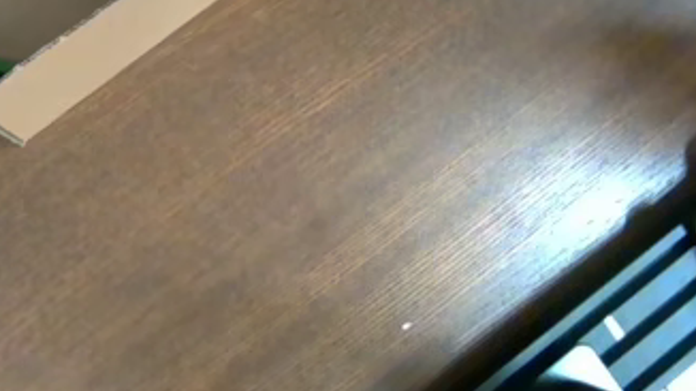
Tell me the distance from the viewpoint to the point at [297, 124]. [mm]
353 mm

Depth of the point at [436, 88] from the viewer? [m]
0.373 m

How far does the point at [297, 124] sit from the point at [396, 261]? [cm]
8.6 cm

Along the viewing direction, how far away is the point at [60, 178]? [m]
0.321 m

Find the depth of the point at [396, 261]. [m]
0.363 m

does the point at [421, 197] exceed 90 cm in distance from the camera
nope

